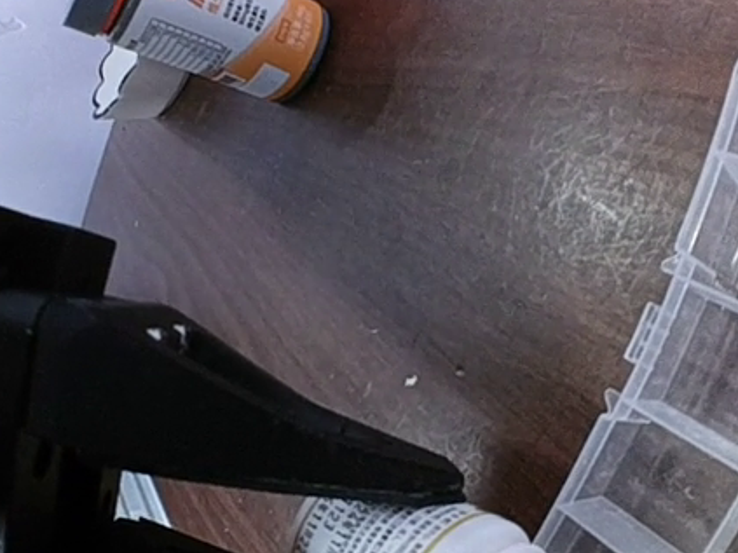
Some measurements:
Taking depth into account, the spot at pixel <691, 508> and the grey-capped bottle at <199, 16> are 9.0 inches apart.
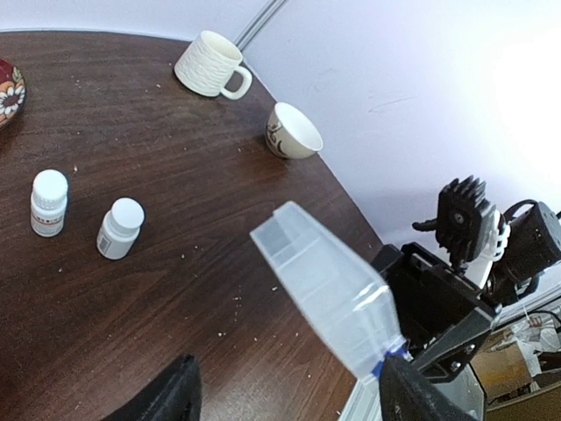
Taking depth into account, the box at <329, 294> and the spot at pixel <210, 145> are 15.2 inches apart.
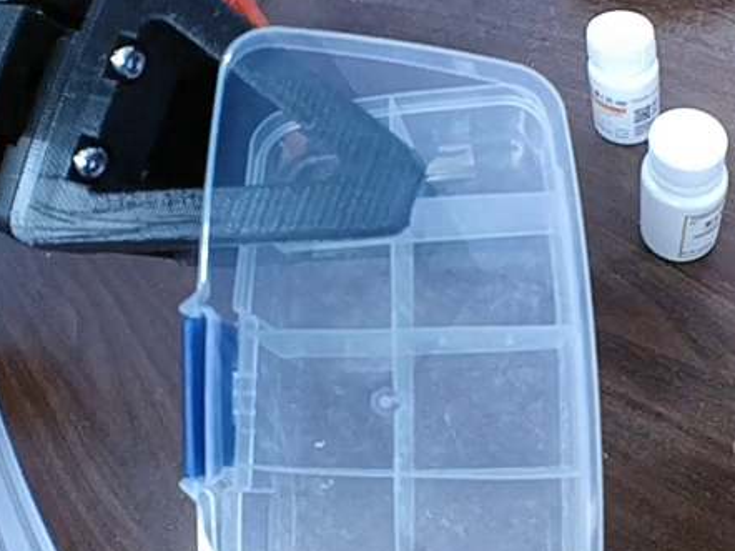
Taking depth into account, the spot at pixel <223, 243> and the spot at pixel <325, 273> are 0.7 inches apart.
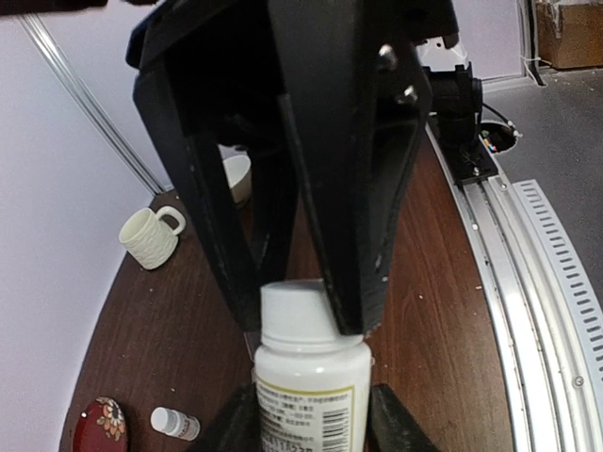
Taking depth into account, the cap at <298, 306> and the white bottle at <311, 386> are 0.8 inches apart.
